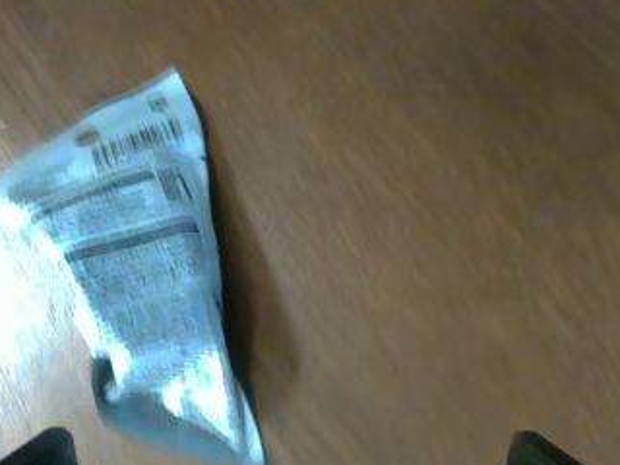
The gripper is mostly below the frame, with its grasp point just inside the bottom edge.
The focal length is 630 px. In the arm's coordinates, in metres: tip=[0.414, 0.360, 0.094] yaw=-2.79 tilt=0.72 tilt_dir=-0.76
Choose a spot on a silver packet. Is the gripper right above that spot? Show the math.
Silver packet: pixel (140, 264)
Spot straight below the gripper: (411, 414)
Gap right in the image ≈ -0.077 m
Gap up in the image ≈ 0.044 m
Image right, in the arm's axes = (cos(yaw), sin(yaw)) = (cos(-2.79), sin(-2.79)) = (-0.939, -0.344)
Image up, in the arm's axes = (-sin(yaw), cos(yaw)) = (0.344, -0.939)
Move = gap right × image right + gap up × image up = -0.077 × (-0.939, -0.344) + 0.044 × (0.344, -0.939) = (0.087, -0.015) m
Target = tip + move = (0.414, 0.360) + (0.087, -0.015) = (0.501, 0.345) m
Length of the move = √(0.087² + (-0.015)²) = 0.088 m
Lined up (within 0.02 m)? 0.088 ≥ 0.02, so no
